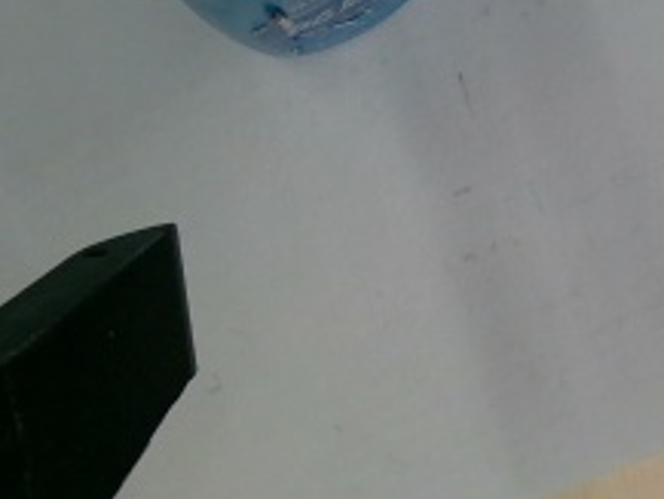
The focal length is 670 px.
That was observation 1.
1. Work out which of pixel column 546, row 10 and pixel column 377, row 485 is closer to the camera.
pixel column 546, row 10
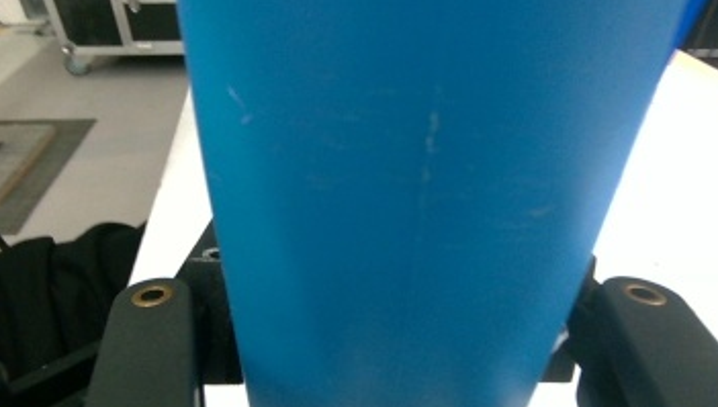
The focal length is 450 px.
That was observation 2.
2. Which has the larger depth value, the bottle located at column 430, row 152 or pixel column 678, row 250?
pixel column 678, row 250
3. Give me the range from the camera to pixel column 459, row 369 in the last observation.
64 mm
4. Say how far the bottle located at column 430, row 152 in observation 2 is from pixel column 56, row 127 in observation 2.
1890 mm
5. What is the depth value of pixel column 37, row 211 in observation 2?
1195 mm
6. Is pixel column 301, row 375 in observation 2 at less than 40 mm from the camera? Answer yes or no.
no
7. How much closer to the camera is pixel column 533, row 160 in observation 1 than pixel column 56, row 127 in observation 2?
1288 mm
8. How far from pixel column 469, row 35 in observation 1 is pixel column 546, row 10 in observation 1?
31 mm
